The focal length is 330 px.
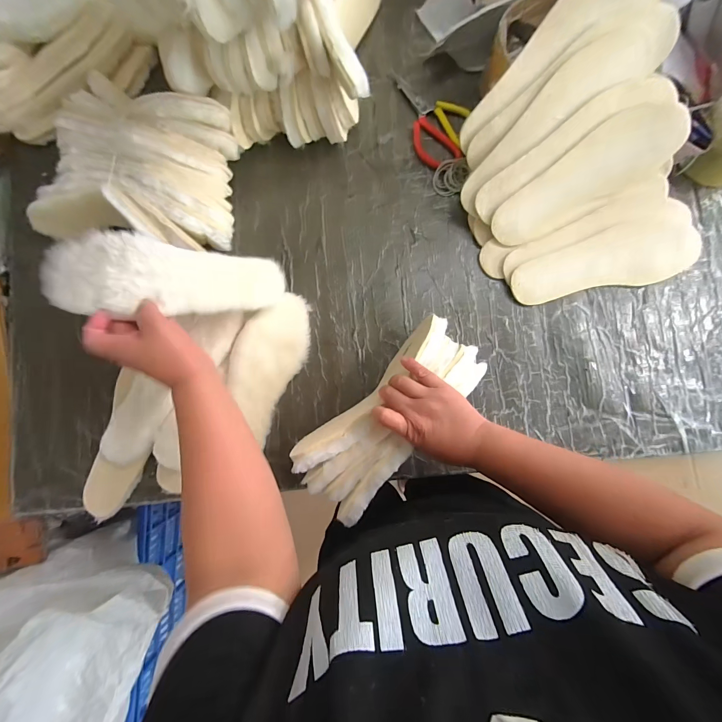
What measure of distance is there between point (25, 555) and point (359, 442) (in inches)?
23.04

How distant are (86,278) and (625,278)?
701 millimetres

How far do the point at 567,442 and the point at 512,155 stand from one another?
16.10 inches

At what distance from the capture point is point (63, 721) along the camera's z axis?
55.3 centimetres

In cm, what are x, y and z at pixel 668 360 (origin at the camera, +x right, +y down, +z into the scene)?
(44.6, 0.0, 48.2)

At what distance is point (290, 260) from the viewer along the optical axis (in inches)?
21.03

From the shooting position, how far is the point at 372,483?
1.381 ft

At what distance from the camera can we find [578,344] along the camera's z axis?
1.615 feet

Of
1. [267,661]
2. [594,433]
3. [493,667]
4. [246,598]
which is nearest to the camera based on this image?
[493,667]

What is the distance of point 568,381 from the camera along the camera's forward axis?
488 millimetres

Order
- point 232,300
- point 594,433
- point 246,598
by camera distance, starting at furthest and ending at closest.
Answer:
1. point 594,433
2. point 232,300
3. point 246,598

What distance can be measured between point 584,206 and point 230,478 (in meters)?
0.591

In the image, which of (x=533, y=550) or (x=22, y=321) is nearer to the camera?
(x=533, y=550)

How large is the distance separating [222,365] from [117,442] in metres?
0.180

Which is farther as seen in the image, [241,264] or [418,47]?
[418,47]

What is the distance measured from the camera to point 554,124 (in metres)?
0.438

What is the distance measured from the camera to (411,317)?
0.513 metres

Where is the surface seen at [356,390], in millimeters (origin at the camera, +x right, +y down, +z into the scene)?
(-7, 46, 504)

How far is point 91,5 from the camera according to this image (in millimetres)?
510

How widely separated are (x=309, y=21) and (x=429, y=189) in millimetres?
253

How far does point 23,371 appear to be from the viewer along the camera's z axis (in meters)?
0.526

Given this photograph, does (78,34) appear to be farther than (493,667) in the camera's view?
Yes

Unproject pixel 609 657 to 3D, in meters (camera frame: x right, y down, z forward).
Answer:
(0.132, 0.158, 0.176)
